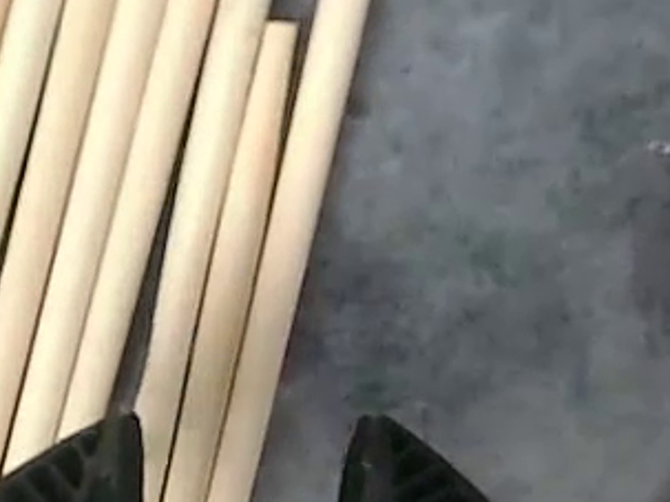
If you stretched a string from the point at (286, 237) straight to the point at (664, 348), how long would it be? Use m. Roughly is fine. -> 0.05 metres.
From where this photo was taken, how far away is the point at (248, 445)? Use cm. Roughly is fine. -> 13 centimetres.
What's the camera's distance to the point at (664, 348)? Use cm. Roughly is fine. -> 14 centimetres.
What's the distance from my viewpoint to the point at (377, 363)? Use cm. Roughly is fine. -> 13 centimetres.
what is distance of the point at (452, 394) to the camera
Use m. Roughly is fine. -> 0.13 metres.
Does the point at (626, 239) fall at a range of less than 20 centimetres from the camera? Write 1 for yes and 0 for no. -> 1
